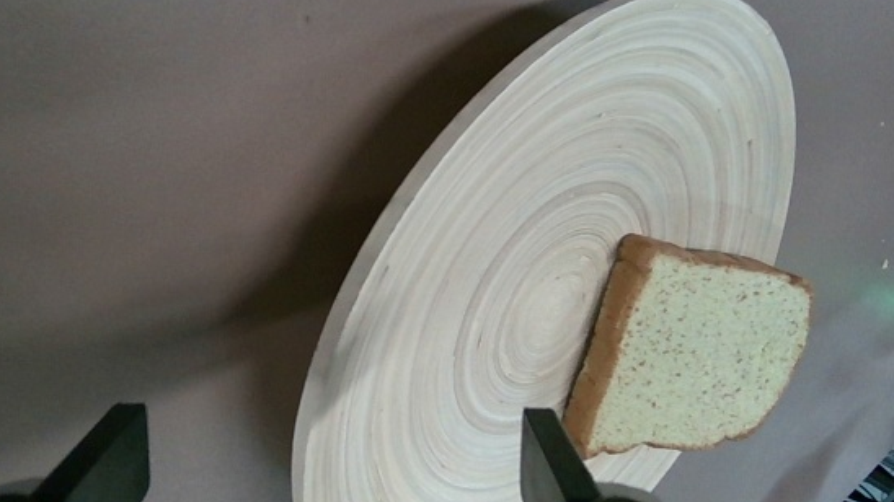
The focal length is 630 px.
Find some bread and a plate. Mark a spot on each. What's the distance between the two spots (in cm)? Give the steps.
Bread: pixel (700, 333), depth: about 31.8 cm
Plate: pixel (645, 121), depth: about 26.7 cm
Difference across the image: about 11.4 cm
Depth difference = 31.8 - 26.7 = 5.1 cm
Straight-line distance = sqrt(difference across the image^2 + depth difference^2) = sqrt(11.4^2 + 5.1^2) = 12.5 cm
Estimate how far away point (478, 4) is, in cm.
22.1
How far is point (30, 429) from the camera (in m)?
0.18
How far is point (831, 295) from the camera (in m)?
0.57
